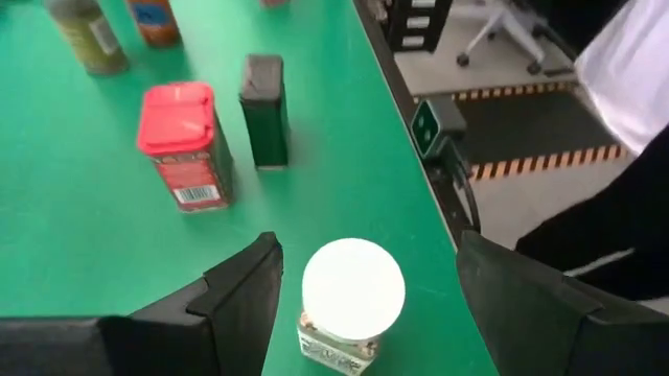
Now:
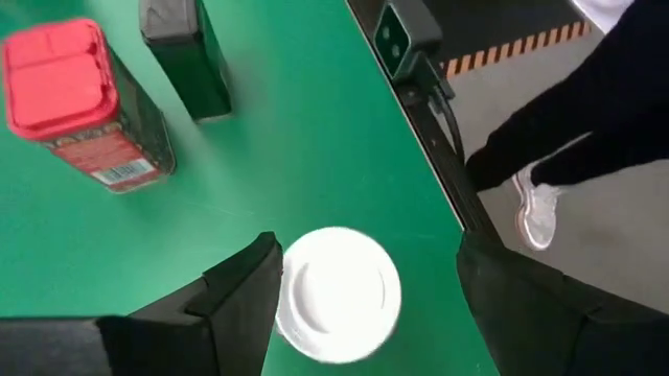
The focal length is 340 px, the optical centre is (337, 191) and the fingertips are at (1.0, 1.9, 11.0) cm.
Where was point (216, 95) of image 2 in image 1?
[279, 149]
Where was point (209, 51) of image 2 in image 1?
[282, 116]
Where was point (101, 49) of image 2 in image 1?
[210, 102]
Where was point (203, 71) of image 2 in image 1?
[275, 129]
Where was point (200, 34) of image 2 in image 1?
[279, 102]
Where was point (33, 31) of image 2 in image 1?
[170, 86]
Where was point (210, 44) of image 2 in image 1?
[283, 112]
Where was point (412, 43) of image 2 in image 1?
[441, 129]
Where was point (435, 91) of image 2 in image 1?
[457, 169]
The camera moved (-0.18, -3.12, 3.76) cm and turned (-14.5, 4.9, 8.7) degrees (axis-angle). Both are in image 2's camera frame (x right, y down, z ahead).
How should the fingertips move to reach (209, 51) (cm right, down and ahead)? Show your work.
In image 1: (282, 116)
Lens distortion: small
With the camera's turn undone = (282, 116) rotated by (14.5, -4.9, -8.7) degrees = (226, 29)
Shift in y = 29 - 51 = -22 px
Pixels from centre = 29 - 191 = -162 px
Depth = (focal length × move down - pixels from centre × move ahead) / shift = (340 × (-3.12) - (-162) × 3.76) / (-22) = (-1060.8 - (-609.12)) / (-22) = -451.68 / (-22) = 20.5 cm
Right of the camera = (x - centre x) × depth / focal length = (209 - 337) × 20.5 / 340 = -7.7 cm
Down from the camera = (y - centre y) × depth / focal length = (51 - 191) × 20.5 / 340 = -8.4 cm
From the fingertips = (right, down, depth) - fingertips = (-7.7, -8.4, 20.5) - (1.0, 1.9, 11.0) = (-8.7, -10.3, 9.5) cm
Between the fingers? no
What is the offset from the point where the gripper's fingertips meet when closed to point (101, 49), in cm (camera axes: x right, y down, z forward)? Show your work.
In image 1: (210, 102)
Lens distortion: small
With the camera's turn undone = (210, 102) rotated by (14.5, -4.9, -8.7) degrees = (139, 22)
Shift in x = 139 - 101 = 38 px
Pixels from centre = 139 - 337 = -198 px
Depth = (focal length × move right - pixels from centre × move ahead) / shift = (340 × (-0.18) - (-198) × 3.76) / 38 = (-61.2 - (-744.48)) / 38 = 683.28 / 38 = 18.0 cm
Right of the camera ≈ -12.7 cm
Down from the camera ≈ -7.6 cm
From the fingertips = (right, down, depth) - fingertips = (-12.7, -7.6, 18.0) - (1.0, 1.9, 11.0) = (-13.7, -9.5, 7.0) cm
Between the fingers? no
